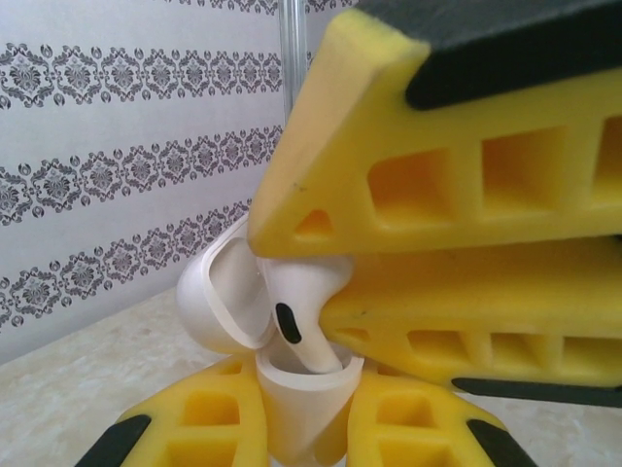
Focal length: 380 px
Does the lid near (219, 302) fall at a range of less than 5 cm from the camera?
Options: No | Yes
No
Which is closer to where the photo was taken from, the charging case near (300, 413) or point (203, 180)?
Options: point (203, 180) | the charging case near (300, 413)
the charging case near (300, 413)
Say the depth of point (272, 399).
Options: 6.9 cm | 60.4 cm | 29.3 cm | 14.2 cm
6.9 cm
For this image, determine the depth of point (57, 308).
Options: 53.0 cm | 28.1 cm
53.0 cm
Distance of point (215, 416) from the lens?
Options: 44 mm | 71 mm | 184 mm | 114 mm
71 mm
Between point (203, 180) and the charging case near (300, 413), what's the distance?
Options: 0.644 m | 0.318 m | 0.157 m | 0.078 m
0.644 m
